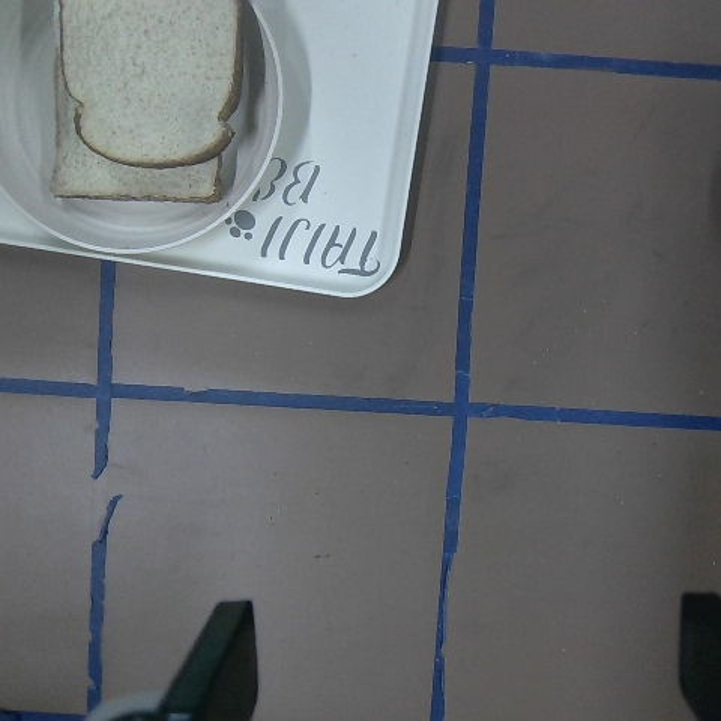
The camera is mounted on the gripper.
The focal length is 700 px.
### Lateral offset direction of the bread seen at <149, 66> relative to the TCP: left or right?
left

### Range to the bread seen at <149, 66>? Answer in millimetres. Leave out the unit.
420

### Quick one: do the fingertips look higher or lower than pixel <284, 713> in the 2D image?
higher

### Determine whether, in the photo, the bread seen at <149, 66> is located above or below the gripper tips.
above

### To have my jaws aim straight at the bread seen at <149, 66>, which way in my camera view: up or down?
up

